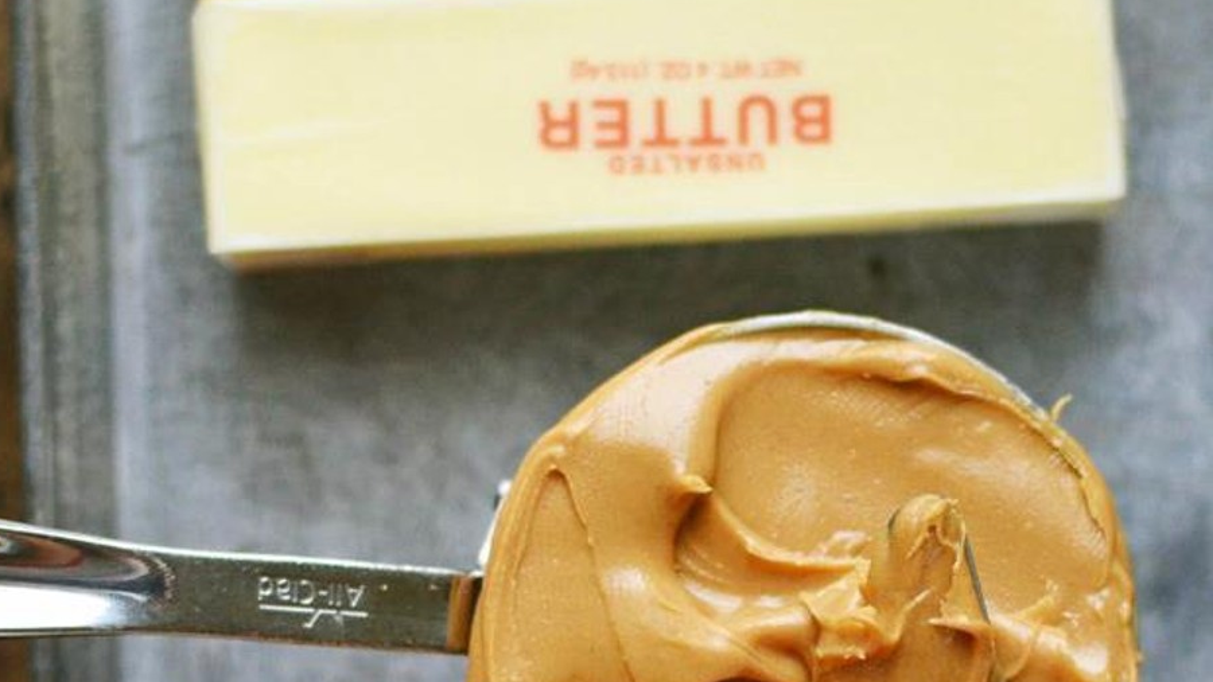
### What's the distance from my viewpoint to the creamy peanut butter at pixel <792, 631>?
approximately 14.0 inches

